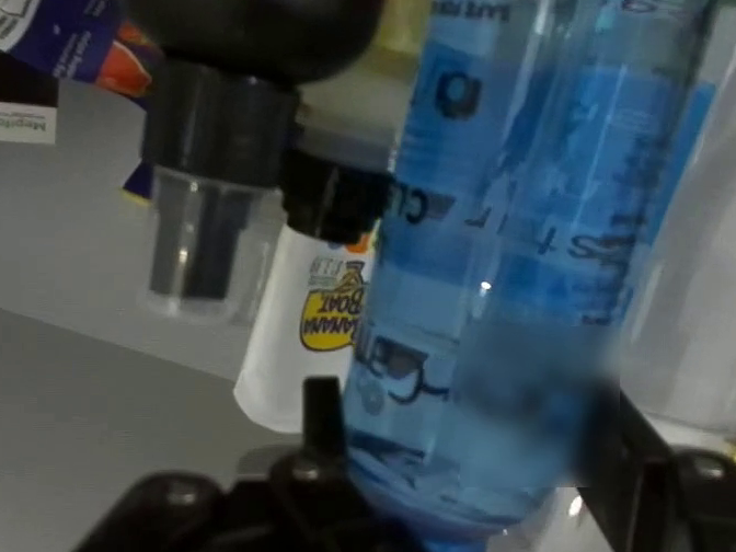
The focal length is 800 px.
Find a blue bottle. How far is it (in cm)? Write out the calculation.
Location: (555, 80)
Opposite edges: (388, 210), (628, 271)
Size in pixels = √((628 − 388)² + (271 − 210)²) = 248 px
Real size ≈ 4.1 cm
Depth = focal length × real size ÷ size in pixels = 800 × 4.1 ÷ 248 = 13.2 cm
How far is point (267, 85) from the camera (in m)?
0.14
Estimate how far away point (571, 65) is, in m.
0.12
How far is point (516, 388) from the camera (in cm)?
13.7
